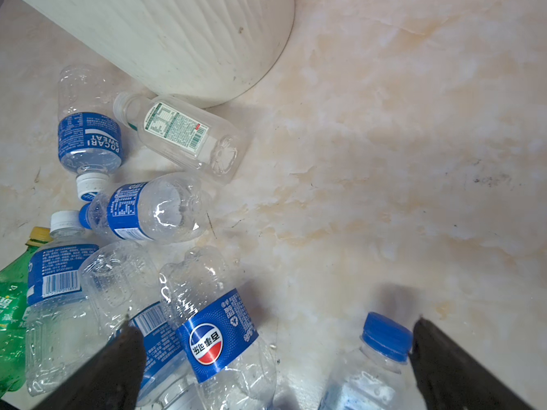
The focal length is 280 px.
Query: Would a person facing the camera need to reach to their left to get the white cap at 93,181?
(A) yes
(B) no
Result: B
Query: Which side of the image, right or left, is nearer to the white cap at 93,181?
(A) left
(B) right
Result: A
